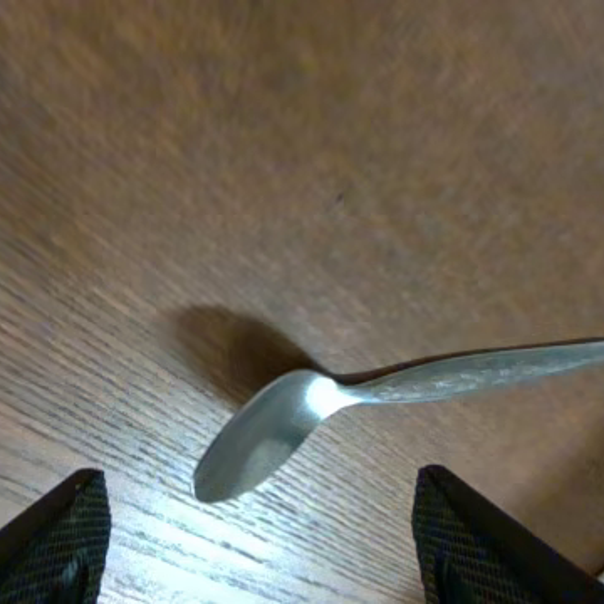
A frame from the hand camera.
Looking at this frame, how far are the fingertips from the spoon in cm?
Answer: 3.4
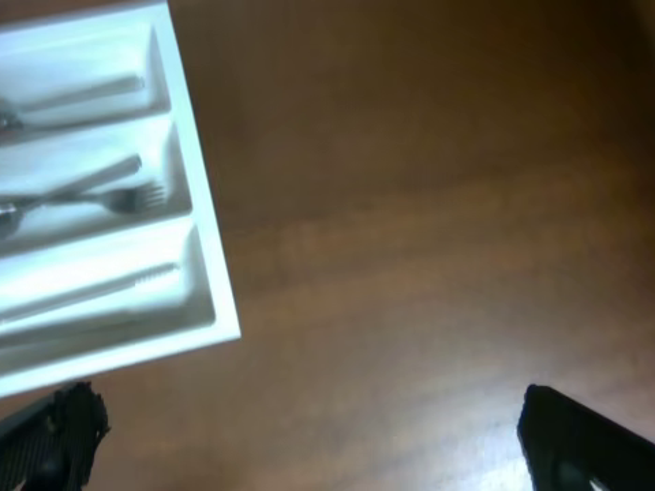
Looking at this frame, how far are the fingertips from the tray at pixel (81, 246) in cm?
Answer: 35.4
